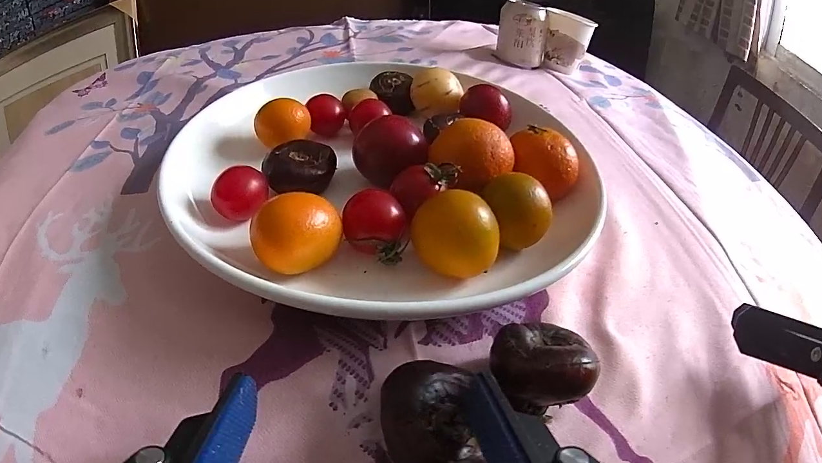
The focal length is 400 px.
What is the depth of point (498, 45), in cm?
44.3
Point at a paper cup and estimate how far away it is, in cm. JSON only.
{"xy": [569, 35], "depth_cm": 39.2}
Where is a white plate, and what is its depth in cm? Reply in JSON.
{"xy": [351, 285], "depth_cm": 17.2}
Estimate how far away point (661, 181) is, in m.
0.259
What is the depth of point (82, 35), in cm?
76.2
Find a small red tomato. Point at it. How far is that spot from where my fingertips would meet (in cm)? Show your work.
Where the fingertips would meet: pixel (360, 384), depth ≈ 13.1 cm
Small red tomato: pixel (239, 192), depth ≈ 18.9 cm
Forward = object depth - fingertip depth = 18.9 - 13.1 = 5.8 cm
Right of the fingertips ≈ -6.1 cm
Down from the fingertips ≈ -7.9 cm
Total distance = sqrt(forward^2 + right^2 + down^2) = sqrt(5.8^2 + (-6.1)^2 + (-7.9)^2) = 11.5 cm
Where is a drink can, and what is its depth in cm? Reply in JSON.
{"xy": [522, 20], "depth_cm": 39.1}
